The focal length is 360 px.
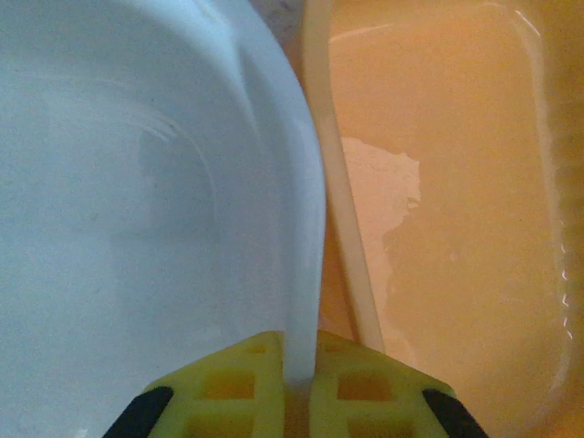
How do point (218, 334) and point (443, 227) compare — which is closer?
point (218, 334)

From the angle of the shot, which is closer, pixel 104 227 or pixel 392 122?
pixel 104 227

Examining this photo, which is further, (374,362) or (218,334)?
(218,334)

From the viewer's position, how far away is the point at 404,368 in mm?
70

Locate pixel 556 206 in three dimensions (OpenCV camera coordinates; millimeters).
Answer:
(139, -6, 185)

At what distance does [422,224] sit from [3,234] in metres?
0.16

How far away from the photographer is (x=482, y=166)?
0.17 meters

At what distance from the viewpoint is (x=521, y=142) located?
173 millimetres

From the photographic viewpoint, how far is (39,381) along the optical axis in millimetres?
122

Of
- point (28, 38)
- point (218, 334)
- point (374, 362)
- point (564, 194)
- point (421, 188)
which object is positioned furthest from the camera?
point (564, 194)

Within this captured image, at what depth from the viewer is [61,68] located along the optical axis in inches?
4.41

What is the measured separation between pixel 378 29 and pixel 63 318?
6.46 inches

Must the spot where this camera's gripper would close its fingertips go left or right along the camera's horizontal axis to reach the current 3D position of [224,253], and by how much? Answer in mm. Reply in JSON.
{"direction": "left", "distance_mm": 26}

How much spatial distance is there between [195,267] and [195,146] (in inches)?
1.75

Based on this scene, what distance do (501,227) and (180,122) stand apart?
155mm

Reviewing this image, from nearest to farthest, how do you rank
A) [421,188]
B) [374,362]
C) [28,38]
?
[374,362]
[28,38]
[421,188]

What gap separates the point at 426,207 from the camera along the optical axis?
158mm

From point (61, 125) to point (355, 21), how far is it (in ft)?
0.38

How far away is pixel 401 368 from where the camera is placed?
0.07m

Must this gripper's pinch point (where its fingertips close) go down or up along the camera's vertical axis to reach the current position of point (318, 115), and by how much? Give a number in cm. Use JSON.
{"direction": "up", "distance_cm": 6.0}

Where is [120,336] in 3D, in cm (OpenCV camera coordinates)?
(-6.3, 4.3, 12.9)

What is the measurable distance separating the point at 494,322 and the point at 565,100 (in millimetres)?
116

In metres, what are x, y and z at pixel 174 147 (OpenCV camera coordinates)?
(-0.042, -0.025, 0.126)

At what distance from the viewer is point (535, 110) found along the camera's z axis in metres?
0.17

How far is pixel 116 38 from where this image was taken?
0.11 meters

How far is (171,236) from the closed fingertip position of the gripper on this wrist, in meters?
0.07

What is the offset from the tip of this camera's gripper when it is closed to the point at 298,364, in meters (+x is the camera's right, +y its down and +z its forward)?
(0.000, -0.006, -0.025)
